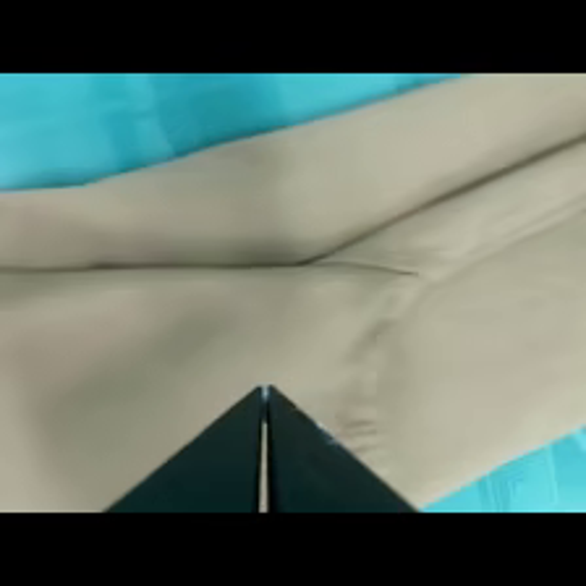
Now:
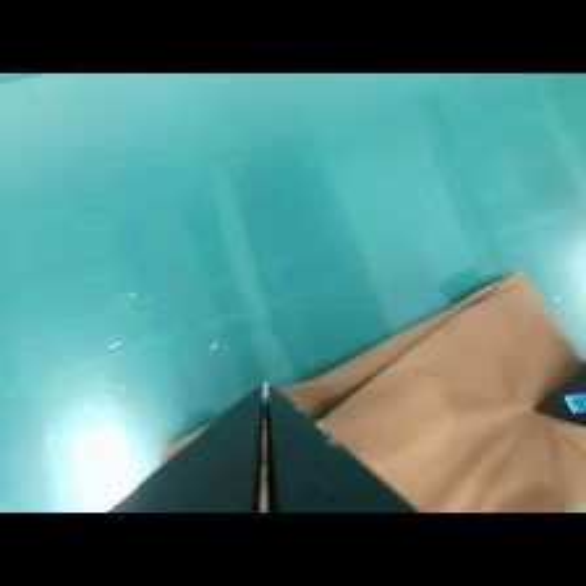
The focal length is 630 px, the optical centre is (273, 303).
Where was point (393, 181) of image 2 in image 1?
out of view
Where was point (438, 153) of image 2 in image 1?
out of view
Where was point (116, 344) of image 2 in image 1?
out of view
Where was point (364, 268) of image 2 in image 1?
out of view
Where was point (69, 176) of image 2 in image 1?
out of view
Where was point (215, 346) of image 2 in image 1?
out of view
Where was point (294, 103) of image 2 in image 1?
out of view
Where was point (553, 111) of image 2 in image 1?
out of view
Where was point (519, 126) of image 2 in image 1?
out of view
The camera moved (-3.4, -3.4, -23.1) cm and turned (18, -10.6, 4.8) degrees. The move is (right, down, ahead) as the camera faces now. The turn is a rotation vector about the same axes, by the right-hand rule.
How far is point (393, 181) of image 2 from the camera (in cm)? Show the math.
Match in image 1: out of view, so can't triangulate
Depth ≈ 54.1 cm
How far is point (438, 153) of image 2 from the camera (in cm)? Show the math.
Match in image 1: out of view, so can't triangulate
Depth ≈ 55.0 cm
